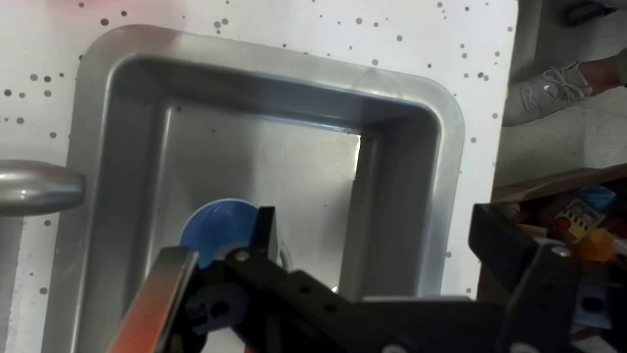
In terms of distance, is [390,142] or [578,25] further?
[578,25]

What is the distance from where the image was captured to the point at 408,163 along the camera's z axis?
21.8cm

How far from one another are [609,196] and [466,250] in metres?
0.717

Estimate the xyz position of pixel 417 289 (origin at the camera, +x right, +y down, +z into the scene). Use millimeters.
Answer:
(56, 60, 191)

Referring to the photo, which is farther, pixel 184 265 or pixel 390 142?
pixel 390 142

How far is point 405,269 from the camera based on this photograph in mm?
203

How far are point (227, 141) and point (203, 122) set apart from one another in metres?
0.021

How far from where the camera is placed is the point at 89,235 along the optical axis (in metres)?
0.171

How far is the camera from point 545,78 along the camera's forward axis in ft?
2.572

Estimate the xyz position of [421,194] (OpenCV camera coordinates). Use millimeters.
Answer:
(60, 10, 198)

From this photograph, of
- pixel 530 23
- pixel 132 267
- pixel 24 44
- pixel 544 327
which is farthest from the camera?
pixel 530 23

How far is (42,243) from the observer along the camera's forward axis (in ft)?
0.564

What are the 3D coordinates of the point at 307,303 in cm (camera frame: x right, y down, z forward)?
(-0.1, 3.0, 8.4)

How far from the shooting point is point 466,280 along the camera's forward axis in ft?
0.617

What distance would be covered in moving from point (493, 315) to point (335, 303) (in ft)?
0.126

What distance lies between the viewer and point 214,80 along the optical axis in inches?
7.65

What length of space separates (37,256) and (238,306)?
132 millimetres

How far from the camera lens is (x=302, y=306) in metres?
0.084

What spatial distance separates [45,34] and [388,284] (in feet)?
0.723

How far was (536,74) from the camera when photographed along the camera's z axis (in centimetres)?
86.3

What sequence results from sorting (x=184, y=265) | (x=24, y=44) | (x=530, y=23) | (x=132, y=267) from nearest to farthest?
(x=184, y=265), (x=24, y=44), (x=132, y=267), (x=530, y=23)

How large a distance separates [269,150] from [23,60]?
0.141 metres

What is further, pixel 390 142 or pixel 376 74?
pixel 390 142
